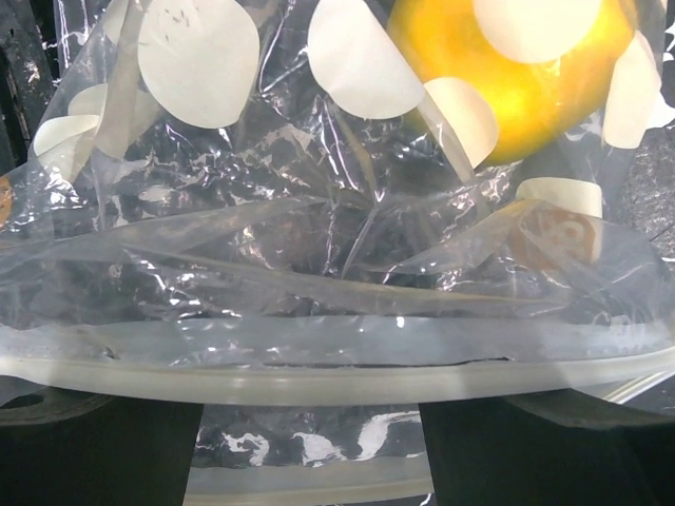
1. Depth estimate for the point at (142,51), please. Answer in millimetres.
147
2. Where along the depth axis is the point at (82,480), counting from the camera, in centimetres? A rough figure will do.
6
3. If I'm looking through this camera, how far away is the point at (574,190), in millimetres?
179
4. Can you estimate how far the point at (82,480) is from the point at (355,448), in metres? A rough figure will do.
0.16
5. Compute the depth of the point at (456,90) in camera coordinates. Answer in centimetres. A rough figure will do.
14
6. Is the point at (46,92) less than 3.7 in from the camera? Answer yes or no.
no
